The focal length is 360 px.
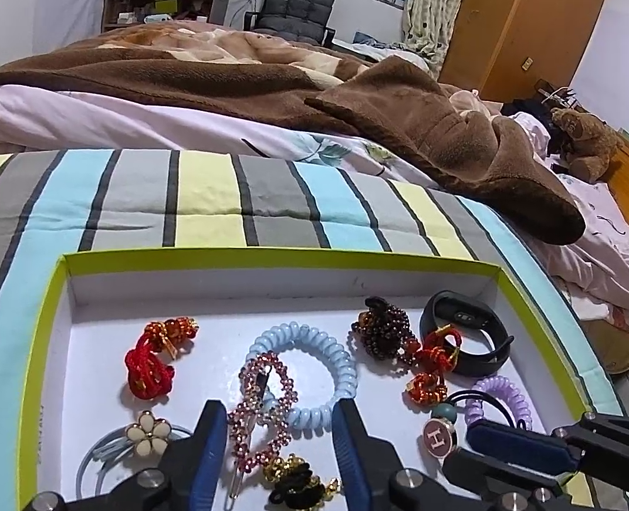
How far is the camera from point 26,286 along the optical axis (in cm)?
14.8

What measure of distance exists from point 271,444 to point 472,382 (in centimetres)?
13.1

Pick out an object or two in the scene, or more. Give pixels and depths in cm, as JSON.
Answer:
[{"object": "pink clip", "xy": [261, 412], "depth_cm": 13.5}, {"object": "tray", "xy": [47, 336], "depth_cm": 11.1}, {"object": "bed", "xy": [141, 207], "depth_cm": 21.8}]

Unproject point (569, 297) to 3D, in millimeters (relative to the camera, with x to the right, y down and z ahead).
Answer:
(539, 61, 619)

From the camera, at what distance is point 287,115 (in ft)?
1.834

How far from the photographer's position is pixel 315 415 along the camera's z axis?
5.53 inches

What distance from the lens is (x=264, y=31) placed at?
1.931 m

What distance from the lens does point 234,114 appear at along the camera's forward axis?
0.539m

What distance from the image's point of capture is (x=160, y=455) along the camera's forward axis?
0.111m

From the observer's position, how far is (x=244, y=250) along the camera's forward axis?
0.171 m

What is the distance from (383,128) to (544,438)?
512 mm

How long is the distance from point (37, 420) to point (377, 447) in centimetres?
11.4

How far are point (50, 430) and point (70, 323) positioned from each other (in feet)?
0.194

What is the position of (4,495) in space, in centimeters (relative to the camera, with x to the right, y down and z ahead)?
(-11.7, 8.6, 7.4)

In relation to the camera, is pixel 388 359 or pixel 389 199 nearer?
pixel 388 359

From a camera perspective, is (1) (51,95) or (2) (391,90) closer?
(1) (51,95)

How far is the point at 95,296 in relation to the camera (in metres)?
0.150

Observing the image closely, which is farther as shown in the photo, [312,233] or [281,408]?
[312,233]
